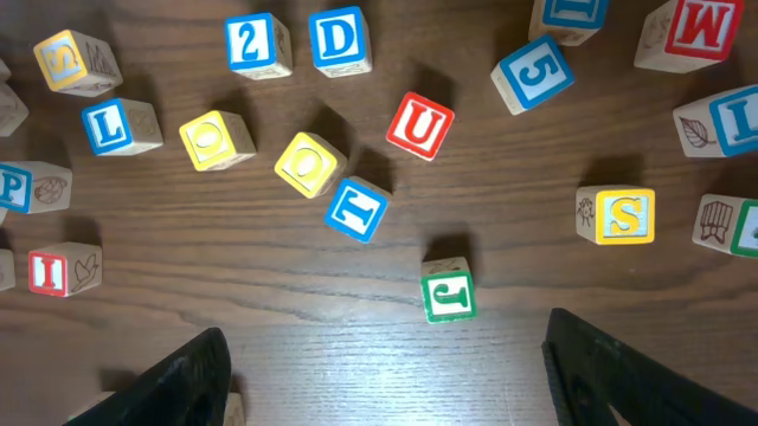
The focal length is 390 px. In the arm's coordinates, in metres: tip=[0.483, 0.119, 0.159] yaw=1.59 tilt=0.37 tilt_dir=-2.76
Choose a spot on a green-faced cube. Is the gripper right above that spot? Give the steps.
Green-faced cube: pixel (445, 273)
Spot straight below the gripper: (410, 243)
Error right in the image ≈ 0.023 m
Error up in the image ≈ -0.012 m
Image right, in the arm's axes = (cos(yaw), sin(yaw)) = (cos(1.59), sin(1.59)) = (-0.019, 1.000)
Image up, in the arm's axes = (-sin(yaw), cos(yaw)) = (-1.000, -0.019)
Move = error right × image right + error up × image up = 0.023 × (-0.019, 1.000) + (-0.012) × (-1.000, -0.019) = (0.012, 0.023) m
New position = tip + move = (0.483, 0.119) + (0.012, 0.023) = (0.495, 0.142) m
Length of the move = √(0.012² + 0.023²) = 0.026 m
Lined up (within 0.02 m)? 0.026 ≥ 0.02, so no
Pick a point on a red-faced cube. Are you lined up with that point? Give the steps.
Red-faced cube: pixel (422, 122)
Spot straight below the gripper: (410, 243)
Error right in the image ≈ 0.007 m
Error up in the image ≈ 0.075 m
Image right, in the arm's axes = (cos(yaw), sin(yaw)) = (cos(1.59), sin(1.59)) = (-0.019, 1.000)
Image up, in the arm's axes = (-sin(yaw), cos(yaw)) = (-1.000, -0.019)
Move = error right × image right + error up × image up = 0.007 × (-0.019, 1.000) + 0.075 × (-1.000, -0.019) = (-0.075, 0.006) m
New position = tip + move = (0.483, 0.119) + (-0.075, 0.006) = (0.408, 0.125) m
Length of the move = √((-0.075)² + 0.006²) = 0.075 m
Lined up (within 0.02 m)? 0.075 ≥ 0.02, so no
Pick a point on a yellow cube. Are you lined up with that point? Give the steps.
Yellow cube: pixel (217, 140)
Spot straight below the gripper: (410, 243)
Error right in the image ≈ -0.117 m
Error up in the image ≈ 0.066 m
Image right, in the arm's axes = (cos(yaw), sin(yaw)) = (cos(1.59), sin(1.59)) = (-0.019, 1.000)
Image up, in the arm's axes = (-sin(yaw), cos(yaw)) = (-1.000, -0.019)
Move = error right × image right + error up × image up = -0.117 × (-0.019, 1.000) + 0.066 × (-1.000, -0.019) = (-0.064, -0.118) m
New position = tip + move = (0.483, 0.119) + (-0.064, -0.118) = (0.419, 0.001) m
Length of the move = √((-0.064)² + (-0.118)²) = 0.134 m
Lined up (within 0.02 m)? 0.134 ≥ 0.02, so no
